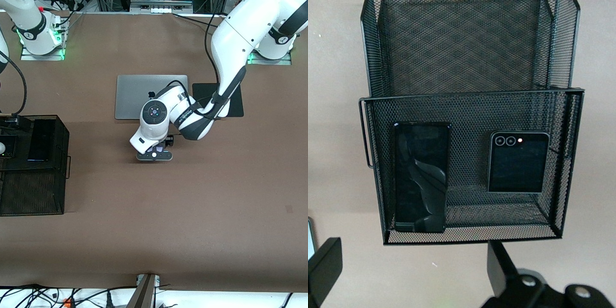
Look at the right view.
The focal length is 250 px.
Does the extended centerline of the gripper come within 2.3 centimetres of the long black slab phone located at 421,177?
[a] Yes
[b] No
Answer:
[a]
For a straight-on approach to the black flip phone located at 517,162, what lateral and vertical repositioning does the gripper need first?
[a] left by 11.8 centimetres, up by 3.3 centimetres
[b] left by 11.8 centimetres, down by 3.3 centimetres
[c] right by 11.8 centimetres, down by 3.3 centimetres
[d] right by 11.8 centimetres, up by 3.3 centimetres
Answer:
[d]
What's the camera's distance to the long black slab phone located at 421,177?
[a] 55.8 centimetres
[b] 32.3 centimetres
Answer:
[b]
